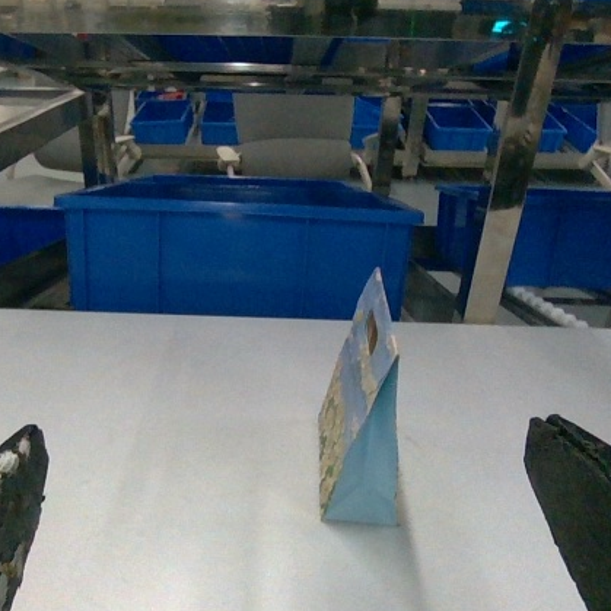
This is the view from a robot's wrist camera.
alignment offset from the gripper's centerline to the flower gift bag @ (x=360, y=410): 7.1 cm right and 18.9 cm down.
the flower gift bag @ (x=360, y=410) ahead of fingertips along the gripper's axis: 23.2 cm.
